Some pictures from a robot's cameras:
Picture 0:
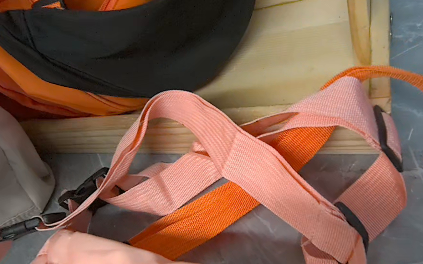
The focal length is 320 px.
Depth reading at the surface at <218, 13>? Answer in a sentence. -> The estimated depth of the surface at <218, 13> from the camera is 34.7 cm.
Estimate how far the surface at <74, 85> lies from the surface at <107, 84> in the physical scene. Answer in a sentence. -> Measured in 3D, the distance from the surface at <107, 84> to the surface at <74, 85> is 3.1 cm.
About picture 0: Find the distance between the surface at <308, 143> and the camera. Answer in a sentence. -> Seen from the camera, the surface at <308, 143> lies at a depth of 24.5 cm.
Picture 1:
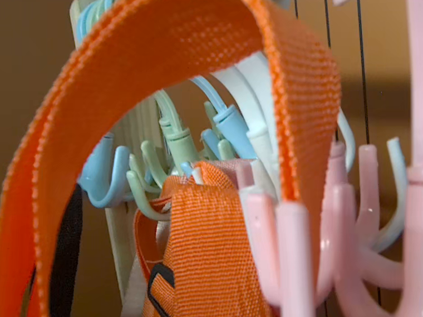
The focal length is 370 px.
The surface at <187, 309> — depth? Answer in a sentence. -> The camera sees the surface at <187, 309> at a depth of 16.0 cm.
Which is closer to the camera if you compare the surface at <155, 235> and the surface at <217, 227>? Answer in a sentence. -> Between the surface at <155, 235> and the surface at <217, 227>, the one more in the foreground is the surface at <217, 227>.
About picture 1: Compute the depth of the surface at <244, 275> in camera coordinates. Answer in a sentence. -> From where the picture was taken, the surface at <244, 275> is about 15.0 cm away.
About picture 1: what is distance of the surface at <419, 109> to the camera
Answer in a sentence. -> The distance from the camera to the surface at <419, 109> is 6.7 cm.
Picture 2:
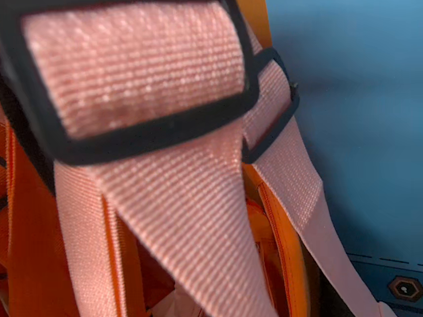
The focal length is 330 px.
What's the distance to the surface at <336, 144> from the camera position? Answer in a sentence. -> The surface at <336, 144> appears at a camera distance of 33.5 cm.
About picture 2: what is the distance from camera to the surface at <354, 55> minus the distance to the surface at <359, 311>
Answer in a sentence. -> The difference in camera distance, the surface at <354, 55> minus the surface at <359, 311>, is 11.2 cm.
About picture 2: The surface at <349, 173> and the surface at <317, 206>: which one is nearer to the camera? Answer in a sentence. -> Looking at the surface at <349, 173> and the surface at <317, 206>, the camera sits closer to the surface at <317, 206>.
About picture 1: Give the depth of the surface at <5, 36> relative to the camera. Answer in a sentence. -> The surface at <5, 36> appears at a camera distance of 56.5 cm.
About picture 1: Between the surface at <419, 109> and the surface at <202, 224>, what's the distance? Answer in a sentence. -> The vector from the surface at <419, 109> to the surface at <202, 224> has a length of 11.1 cm.
